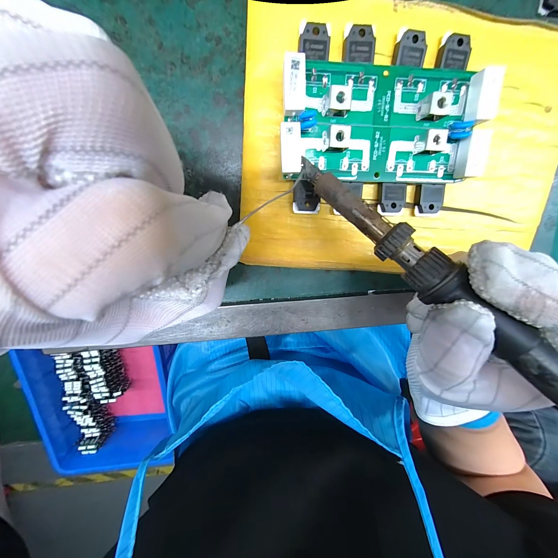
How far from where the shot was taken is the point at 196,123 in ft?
0.46

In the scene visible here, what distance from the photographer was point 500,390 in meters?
0.11

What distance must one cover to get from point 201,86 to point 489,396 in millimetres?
217

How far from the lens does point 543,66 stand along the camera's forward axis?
0.13 meters

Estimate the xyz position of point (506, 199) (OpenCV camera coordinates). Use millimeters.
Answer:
(142, -50, 152)

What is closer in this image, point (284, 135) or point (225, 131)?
point (284, 135)

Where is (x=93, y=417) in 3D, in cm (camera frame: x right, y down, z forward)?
(-70.3, 52.5, 92.1)

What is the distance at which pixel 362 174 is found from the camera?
0.13m

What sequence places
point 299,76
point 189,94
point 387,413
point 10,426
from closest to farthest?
point 299,76
point 189,94
point 387,413
point 10,426

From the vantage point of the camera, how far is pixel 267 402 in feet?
0.88

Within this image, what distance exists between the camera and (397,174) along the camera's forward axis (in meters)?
0.14

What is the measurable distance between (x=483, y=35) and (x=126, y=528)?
0.31m

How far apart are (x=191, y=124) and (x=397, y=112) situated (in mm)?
113

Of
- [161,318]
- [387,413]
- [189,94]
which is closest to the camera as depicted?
[161,318]

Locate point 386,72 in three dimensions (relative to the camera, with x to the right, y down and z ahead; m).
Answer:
(0.054, -0.104, 0.123)

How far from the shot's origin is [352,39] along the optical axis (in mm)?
119

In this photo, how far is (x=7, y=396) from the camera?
0.98 m

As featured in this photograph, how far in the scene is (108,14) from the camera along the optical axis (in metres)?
0.12

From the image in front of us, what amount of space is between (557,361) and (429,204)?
3.66 inches

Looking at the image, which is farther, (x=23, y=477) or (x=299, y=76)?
(x=23, y=477)

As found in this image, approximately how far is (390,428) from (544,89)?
224mm

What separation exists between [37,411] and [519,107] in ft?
4.12

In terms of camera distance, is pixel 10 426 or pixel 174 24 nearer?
pixel 174 24
